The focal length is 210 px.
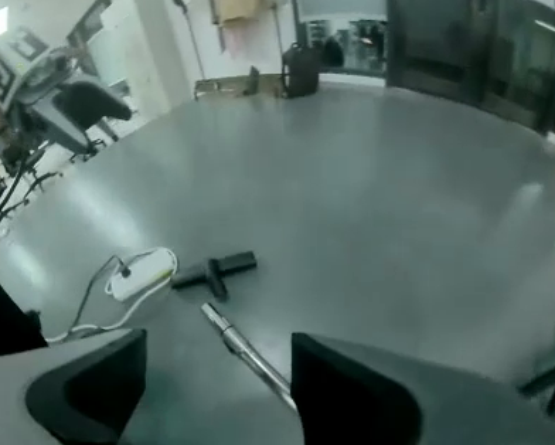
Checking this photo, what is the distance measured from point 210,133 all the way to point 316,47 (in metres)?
1.30

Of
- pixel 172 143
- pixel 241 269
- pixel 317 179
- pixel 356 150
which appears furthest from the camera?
pixel 172 143

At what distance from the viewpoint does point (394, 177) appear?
0.92m

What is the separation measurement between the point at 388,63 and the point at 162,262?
248.9 centimetres

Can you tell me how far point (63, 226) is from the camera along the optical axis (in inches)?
30.93

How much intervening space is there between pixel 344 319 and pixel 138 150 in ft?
5.38

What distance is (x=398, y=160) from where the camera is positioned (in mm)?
1007

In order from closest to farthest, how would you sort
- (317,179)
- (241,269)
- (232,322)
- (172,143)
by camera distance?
(232,322) < (241,269) < (317,179) < (172,143)

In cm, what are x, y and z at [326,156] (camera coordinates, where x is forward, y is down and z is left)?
(105.0, -31.8, -24.5)

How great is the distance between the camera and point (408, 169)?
96.1 cm

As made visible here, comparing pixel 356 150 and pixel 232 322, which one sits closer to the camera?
pixel 232 322

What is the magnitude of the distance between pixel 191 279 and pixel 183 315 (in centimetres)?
10.6

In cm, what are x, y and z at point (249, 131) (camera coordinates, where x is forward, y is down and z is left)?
(132.2, -59.2, 15.9)

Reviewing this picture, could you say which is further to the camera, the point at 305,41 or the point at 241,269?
the point at 305,41

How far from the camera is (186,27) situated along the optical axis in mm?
1873

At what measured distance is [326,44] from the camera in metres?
1.92

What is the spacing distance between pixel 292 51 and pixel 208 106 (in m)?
0.92

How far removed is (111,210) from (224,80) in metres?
2.21

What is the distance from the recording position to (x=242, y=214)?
79.9 centimetres

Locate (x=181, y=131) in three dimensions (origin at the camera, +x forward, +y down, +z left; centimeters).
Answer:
(147.6, -73.0, 71.6)

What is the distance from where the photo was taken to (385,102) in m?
1.59

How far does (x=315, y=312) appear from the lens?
55.2cm

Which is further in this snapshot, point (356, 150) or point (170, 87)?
point (170, 87)
